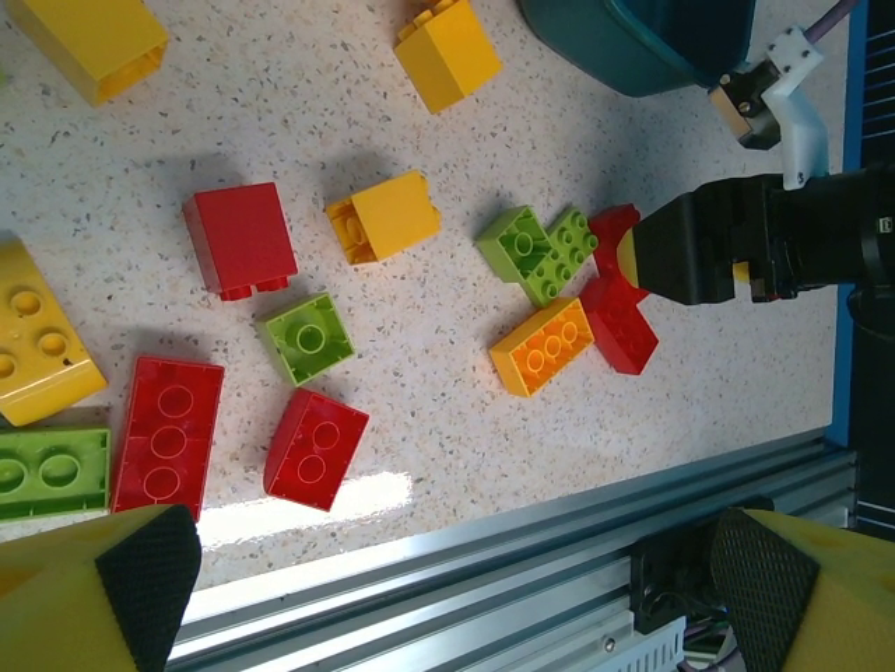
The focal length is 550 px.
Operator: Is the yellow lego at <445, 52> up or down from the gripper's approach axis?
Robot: You'd move up.
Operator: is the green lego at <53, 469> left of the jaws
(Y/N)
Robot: Y
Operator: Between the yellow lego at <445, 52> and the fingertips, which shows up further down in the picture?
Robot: The fingertips are further down in the picture.
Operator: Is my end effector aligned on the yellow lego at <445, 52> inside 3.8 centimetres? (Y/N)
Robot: N
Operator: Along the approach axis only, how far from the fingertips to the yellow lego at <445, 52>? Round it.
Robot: 0.23 metres forward.
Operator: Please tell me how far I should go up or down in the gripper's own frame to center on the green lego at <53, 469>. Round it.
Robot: Go 0.06 metres down.
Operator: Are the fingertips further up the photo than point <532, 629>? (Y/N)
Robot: Y.
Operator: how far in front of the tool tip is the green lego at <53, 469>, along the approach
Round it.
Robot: Around 0.08 metres forward.
